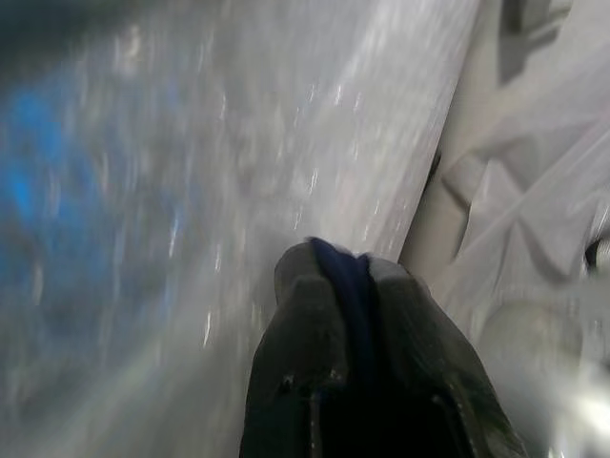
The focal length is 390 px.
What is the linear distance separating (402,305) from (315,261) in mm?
22

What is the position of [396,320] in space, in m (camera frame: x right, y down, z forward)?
(0.015, 0.015, 0.065)

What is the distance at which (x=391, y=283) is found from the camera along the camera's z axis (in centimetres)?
7.2

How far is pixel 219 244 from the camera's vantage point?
93 millimetres

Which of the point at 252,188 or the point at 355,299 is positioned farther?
the point at 252,188

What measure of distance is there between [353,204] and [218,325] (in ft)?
0.225

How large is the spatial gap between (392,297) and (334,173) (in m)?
0.065

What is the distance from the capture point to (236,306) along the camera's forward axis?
0.095 metres

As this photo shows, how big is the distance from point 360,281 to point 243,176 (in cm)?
4.0

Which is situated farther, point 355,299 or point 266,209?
point 266,209

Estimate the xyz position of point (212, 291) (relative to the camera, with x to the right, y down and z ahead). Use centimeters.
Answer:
(-2.2, 1.5, 9.1)

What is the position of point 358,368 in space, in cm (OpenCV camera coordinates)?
(0.8, 2.3, 6.3)

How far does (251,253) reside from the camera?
0.100 metres

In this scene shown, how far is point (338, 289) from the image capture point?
0.243 ft

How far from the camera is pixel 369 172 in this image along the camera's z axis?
14.6 cm

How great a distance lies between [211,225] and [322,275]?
0.030 m

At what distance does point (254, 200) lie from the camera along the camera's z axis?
0.100 metres

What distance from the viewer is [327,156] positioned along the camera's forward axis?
0.399ft

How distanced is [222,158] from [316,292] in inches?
1.53

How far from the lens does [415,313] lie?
66 mm
